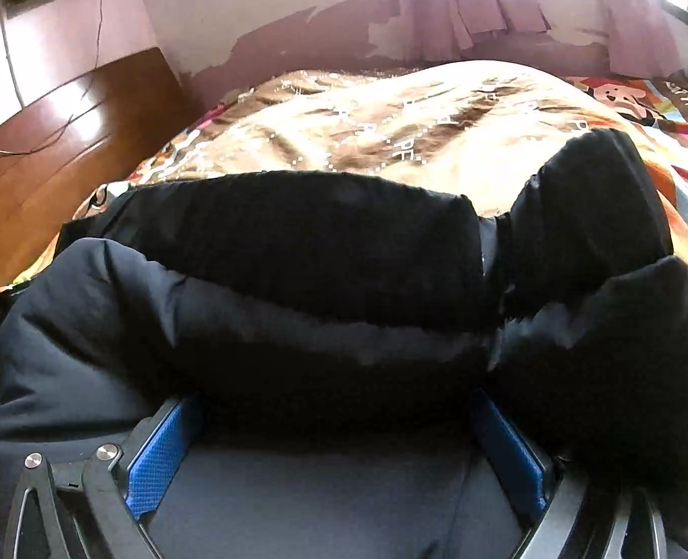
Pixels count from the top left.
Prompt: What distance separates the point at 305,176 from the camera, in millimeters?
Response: roughly 96 mm

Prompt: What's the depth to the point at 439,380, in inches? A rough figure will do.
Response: roughly 4 in

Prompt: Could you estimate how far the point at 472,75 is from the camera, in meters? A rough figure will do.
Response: roughly 0.34 m

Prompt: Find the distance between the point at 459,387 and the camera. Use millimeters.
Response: roughly 95 mm

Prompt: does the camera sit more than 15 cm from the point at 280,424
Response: no

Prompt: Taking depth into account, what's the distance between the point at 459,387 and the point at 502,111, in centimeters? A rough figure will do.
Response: roughly 33 cm

